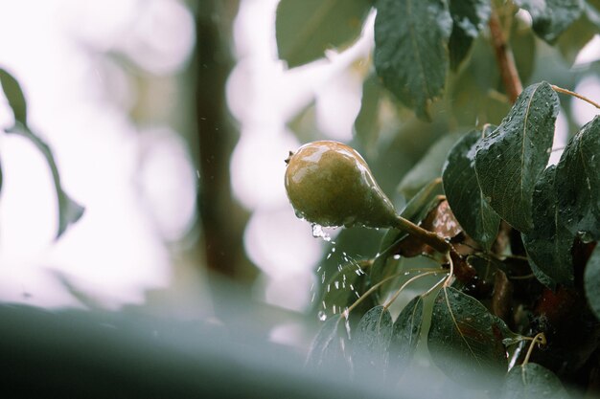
Estimate the distance between the camera and the pear at pixel (x=343, y=192).
A. 397.3 cm B. 201.2 cm C. 51.6 cm D. 101.9 cm
-> C
Estimate the distance between the camera and the green leaf at pixel (x=518, y=155).
A. 49.6 cm B. 24.1 cm
-> A
Estimate the distance between the camera and the pear stem.
A. 54.3 cm B. 92.3 cm
-> A
How much length does the pear stem have?
A. 3.2 cm B. 1.6 cm
-> A
